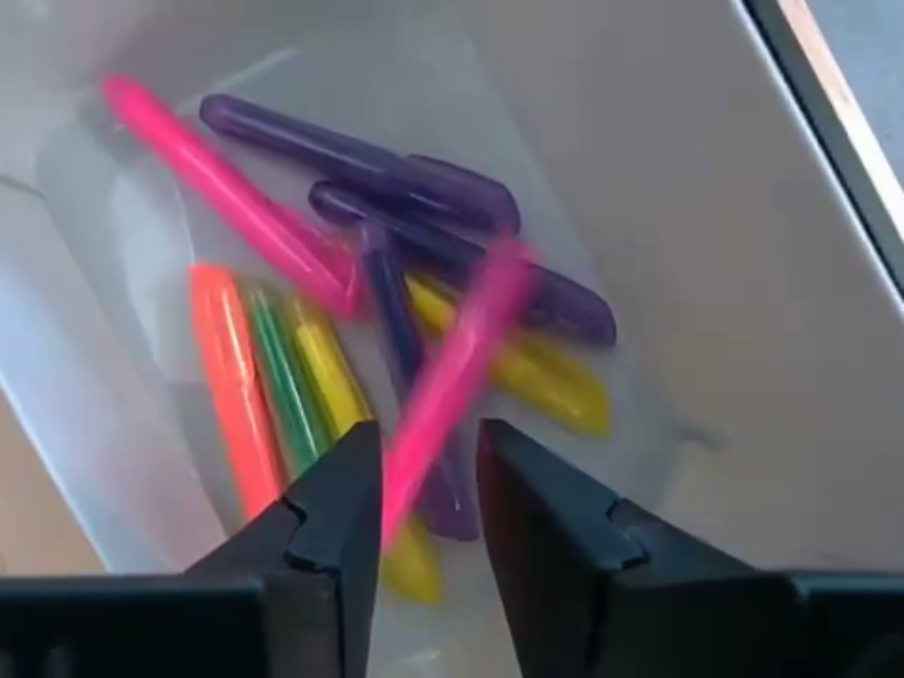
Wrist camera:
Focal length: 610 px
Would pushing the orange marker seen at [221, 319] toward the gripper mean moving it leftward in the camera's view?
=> no
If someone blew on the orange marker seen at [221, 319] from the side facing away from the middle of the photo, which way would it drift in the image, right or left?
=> right
